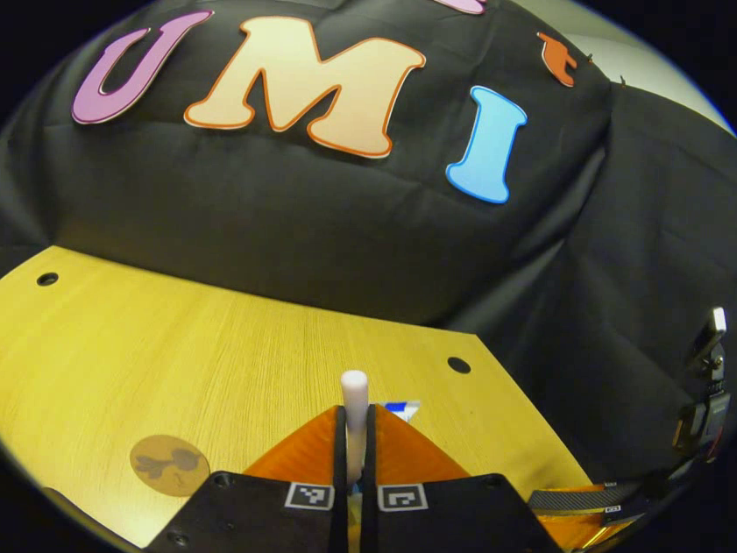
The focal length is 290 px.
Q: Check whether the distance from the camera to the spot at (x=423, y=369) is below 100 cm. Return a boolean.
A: true
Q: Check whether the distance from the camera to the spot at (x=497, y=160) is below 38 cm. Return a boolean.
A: false
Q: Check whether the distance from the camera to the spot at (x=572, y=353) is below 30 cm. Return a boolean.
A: false
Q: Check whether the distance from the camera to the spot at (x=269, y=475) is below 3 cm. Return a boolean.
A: false
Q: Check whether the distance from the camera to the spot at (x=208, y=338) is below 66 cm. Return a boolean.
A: true
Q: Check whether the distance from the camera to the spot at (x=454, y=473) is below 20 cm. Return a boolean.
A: true
